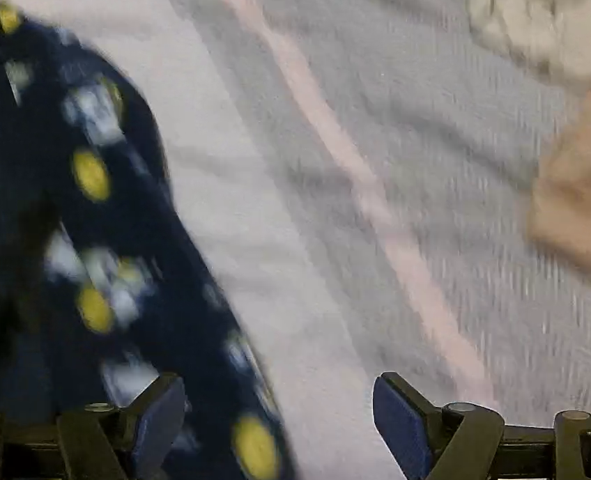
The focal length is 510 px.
Can you estimate how far the spot at pixel (x=233, y=65) is from the spot at pixel (x=424, y=141)? Answer in cm. Reply in plain English.
Answer:
That's roughly 16.0 cm.
In this picture, how far from the camera is the spot at pixel (x=383, y=70)? Answer in cm. Reply in plain English.
Answer:
40.3 cm or so.
So is the spot at pixel (x=293, y=122) further from the camera than 80 cm, would you say? (yes/no)
Answer:
no
Estimate how far from the lens the spot at pixel (x=353, y=288) is. Answer in cm. Reply in plain English.
Answer:
Estimated at 31.4 cm.
